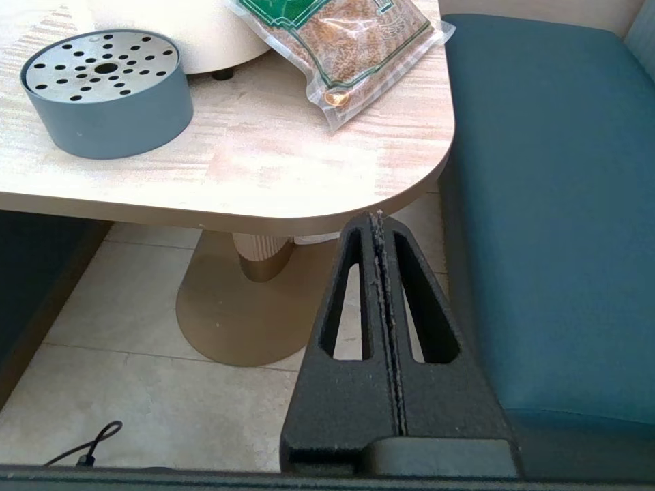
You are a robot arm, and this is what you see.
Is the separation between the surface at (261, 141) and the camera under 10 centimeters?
No
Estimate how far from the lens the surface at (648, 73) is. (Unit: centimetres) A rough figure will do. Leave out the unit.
105
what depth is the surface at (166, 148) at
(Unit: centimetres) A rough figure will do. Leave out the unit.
36
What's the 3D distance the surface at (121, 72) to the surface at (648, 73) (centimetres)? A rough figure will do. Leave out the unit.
122
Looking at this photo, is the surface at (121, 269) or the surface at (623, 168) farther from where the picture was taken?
surface at (121, 269)
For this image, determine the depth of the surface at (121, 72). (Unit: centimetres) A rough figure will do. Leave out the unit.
35
